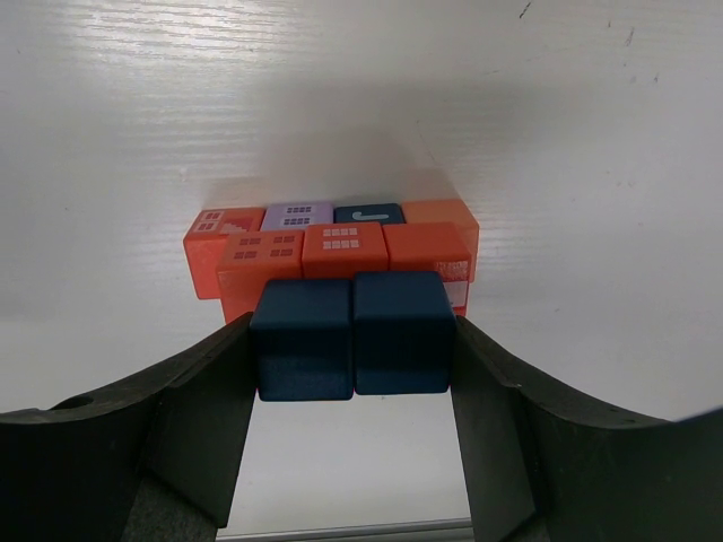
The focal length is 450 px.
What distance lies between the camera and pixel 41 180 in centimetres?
18.7

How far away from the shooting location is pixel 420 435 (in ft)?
0.94

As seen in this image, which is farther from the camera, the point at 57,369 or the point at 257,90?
the point at 57,369

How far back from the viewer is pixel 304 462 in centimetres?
29.1

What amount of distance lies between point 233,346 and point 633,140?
194 millimetres

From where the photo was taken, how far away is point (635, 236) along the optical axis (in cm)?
22.6

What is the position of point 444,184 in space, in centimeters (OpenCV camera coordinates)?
(3.3, -3.8, 20.3)

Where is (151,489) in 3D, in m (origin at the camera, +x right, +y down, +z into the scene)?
(-0.037, 0.038, 0.074)

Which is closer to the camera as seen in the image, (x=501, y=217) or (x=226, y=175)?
(x=226, y=175)

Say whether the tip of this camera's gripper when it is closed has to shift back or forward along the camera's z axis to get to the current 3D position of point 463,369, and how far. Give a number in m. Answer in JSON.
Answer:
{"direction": "back", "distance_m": 0.028}

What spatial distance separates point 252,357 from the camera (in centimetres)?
13.3

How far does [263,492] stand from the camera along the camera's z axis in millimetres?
304

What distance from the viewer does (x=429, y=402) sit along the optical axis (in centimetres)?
27.3

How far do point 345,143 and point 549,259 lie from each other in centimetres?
12.0

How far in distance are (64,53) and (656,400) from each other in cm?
36.9

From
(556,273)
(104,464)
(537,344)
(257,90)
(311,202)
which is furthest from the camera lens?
(537,344)

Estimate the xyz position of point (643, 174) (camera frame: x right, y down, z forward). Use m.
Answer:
(0.129, -0.044, 0.209)

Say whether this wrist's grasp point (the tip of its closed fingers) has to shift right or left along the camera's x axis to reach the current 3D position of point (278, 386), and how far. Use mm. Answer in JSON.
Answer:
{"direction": "left", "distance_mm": 23}

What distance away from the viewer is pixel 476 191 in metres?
0.21

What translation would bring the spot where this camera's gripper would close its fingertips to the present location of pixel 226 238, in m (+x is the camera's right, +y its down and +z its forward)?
(-0.052, -0.031, 0.027)

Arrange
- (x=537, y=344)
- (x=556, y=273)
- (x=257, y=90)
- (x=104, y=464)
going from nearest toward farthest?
(x=104, y=464) → (x=257, y=90) → (x=556, y=273) → (x=537, y=344)

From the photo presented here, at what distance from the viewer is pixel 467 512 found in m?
0.34

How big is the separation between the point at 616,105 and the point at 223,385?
0.634 ft

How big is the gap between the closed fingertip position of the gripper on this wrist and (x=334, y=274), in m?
0.02

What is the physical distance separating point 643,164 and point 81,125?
247mm

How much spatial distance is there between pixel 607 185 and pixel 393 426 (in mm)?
185

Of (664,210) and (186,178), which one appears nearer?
(186,178)
